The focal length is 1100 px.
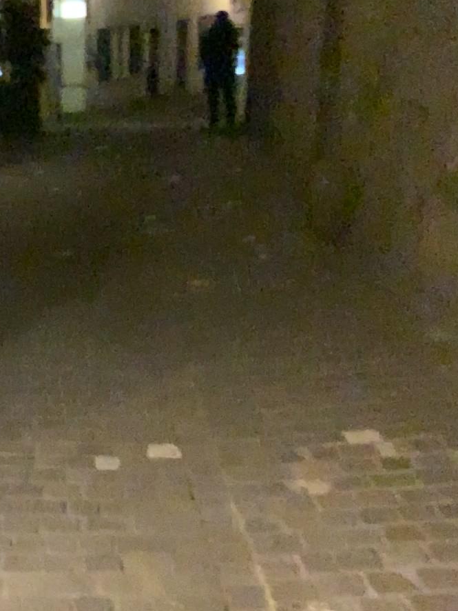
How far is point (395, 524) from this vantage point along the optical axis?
9.44 ft

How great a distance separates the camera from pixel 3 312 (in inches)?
184

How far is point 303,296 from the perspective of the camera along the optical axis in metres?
5.05

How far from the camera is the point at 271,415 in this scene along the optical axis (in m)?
3.63

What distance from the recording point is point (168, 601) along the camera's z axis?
2466mm

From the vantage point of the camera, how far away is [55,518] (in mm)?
2820

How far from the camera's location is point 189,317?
4.71m

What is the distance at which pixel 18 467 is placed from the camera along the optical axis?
3129mm

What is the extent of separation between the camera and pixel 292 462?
3.27m
